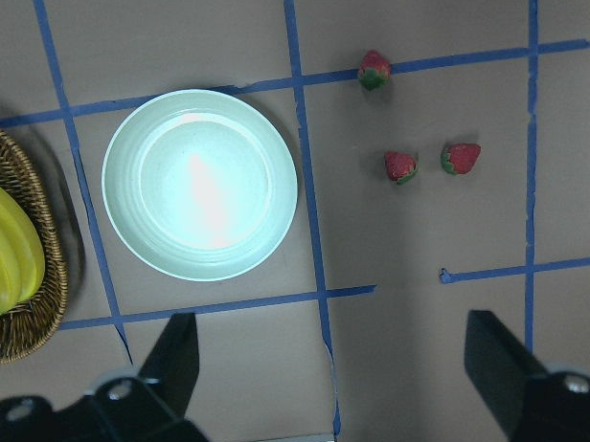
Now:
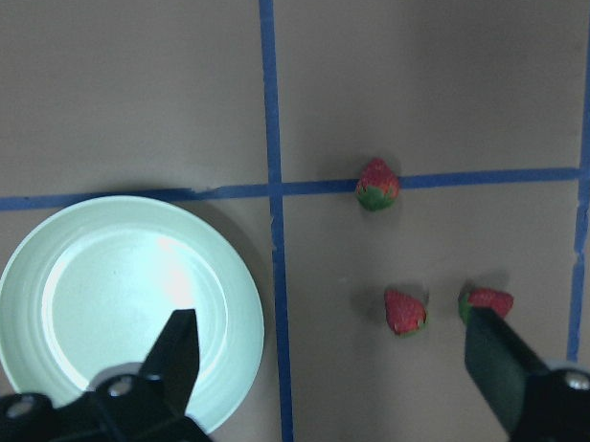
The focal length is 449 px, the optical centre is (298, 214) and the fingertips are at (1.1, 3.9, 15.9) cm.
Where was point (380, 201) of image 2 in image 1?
[376, 79]
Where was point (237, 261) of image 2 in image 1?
[275, 136]
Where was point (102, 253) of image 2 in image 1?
[172, 138]
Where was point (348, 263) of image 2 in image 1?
[356, 134]
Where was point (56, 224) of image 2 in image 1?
[140, 116]
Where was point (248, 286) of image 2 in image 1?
[284, 155]
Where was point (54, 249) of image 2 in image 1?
[138, 136]
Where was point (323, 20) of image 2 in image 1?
out of view
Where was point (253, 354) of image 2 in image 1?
[289, 206]
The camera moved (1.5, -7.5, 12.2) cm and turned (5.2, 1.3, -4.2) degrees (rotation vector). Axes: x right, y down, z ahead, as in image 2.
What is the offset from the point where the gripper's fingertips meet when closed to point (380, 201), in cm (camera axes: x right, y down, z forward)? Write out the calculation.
Same point in image 1: (376, 79)
Lens distortion: small
Corrected for the turn = (376, 79) rotated by (-5.2, -1.3, 4.2) degrees = (372, 128)
Parallax in y = 128 - 201 = -73 px
Pixels from centre = 128 - 214 = -86 px
Depth = (focal length * move down - pixels from centre * move ahead) / parallax = (449 * (-7.5) - (-86) * 12.2) / (-73) = (-3367.5 - (-1049.2)) / (-73) = -2318.3 / (-73) = 31.8 cm
Right of the camera = (x - centre x) * depth / focal length = (380 - 298) * 31.8 / 449 = 5.8 cm
Down from the camera = (y - centre y) * depth / focal length = (201 - 214) * 31.8 / 449 = -0.9 cm
From the fingertips = (right, down, depth) - fingertips = (5.8, -0.9, 31.8) - (1.1, 3.9, 15.9) = (4.7, -4.8, 15.9) cm
Would the fingertips close on that exact spot? no
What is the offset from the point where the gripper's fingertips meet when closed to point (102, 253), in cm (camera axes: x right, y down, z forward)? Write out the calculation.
Same point in image 1: (172, 138)
Lens distortion: small
Corrected for the turn = (172, 138) rotated by (-5.2, -1.3, 4.2) degrees = (167, 170)
Parallax in y = 170 - 253 = -83 px
Pixels from centre = 170 - 214 = -44 px
Depth = (focal length * move down - pixels from centre * move ahead) / parallax = (449 * (-7.5) - (-44) * 12.2) / (-83) = (-3367.5 - (-536.8)) / (-83) = -2830.7 / (-83) = 34.1 cm
Right of the camera = (x - centre x) * depth / focal length = (102 - 298) * 34.1 / 449 = -14.9 cm
Down from the camera = (y - centre y) * depth / focal length = (253 - 214) * 34.1 / 449 = 3.0 cm
From the fingertips = (right, down, depth) - fingertips = (-14.9, 3.0, 34.1) - (1.1, 3.9, 15.9) = (-16.0, -0.9, 18.2) cm
Would the fingertips close on that exact spot? no
